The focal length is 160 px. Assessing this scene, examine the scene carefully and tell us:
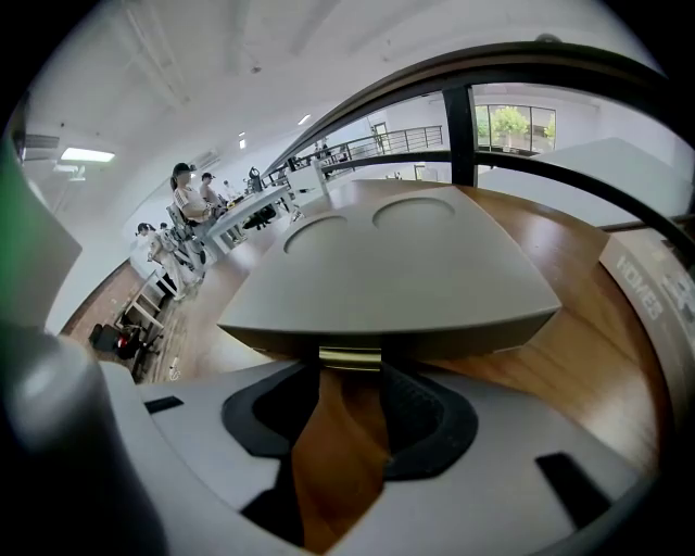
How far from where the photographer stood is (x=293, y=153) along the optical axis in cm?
99.6

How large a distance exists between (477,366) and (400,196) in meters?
0.192

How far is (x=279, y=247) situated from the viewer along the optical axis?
18.8 centimetres

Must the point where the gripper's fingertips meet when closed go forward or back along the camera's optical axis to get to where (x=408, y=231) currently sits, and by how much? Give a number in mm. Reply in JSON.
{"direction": "forward", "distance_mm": 23}

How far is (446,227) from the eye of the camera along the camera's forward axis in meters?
0.119

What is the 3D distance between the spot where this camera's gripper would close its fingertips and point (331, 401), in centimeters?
4.2

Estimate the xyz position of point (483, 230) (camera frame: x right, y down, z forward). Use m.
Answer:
(0.102, -0.035, 0.101)

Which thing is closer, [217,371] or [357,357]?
[357,357]

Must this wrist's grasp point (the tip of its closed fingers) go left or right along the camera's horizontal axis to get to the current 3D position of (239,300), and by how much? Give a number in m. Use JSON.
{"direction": "left", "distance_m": 0.095}

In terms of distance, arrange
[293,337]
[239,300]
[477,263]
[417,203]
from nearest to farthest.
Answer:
[477,263] < [293,337] < [239,300] < [417,203]

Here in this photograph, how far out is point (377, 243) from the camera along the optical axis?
0.131m

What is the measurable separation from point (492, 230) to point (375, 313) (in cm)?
11.0

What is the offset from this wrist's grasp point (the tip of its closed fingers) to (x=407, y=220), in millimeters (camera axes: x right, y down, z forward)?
(61, -105, 37)

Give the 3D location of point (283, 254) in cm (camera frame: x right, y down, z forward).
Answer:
(-7.1, -2.5, 17.0)

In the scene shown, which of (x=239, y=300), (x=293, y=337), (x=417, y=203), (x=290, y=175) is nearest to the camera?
(x=293, y=337)

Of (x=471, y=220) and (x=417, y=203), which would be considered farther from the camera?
(x=417, y=203)

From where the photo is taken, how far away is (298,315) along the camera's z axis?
101mm

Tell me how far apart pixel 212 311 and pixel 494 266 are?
1.244 ft

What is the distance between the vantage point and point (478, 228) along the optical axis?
0.345 feet

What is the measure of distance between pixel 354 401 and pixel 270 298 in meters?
0.102

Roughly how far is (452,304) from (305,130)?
106.2 cm

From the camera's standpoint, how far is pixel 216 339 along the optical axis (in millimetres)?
188

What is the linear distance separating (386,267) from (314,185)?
0.722 metres

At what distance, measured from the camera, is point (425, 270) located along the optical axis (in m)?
0.095

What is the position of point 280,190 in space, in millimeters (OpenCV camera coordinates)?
(-604, -763, 1280)

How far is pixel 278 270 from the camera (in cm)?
14.9

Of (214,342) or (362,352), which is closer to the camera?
(362,352)
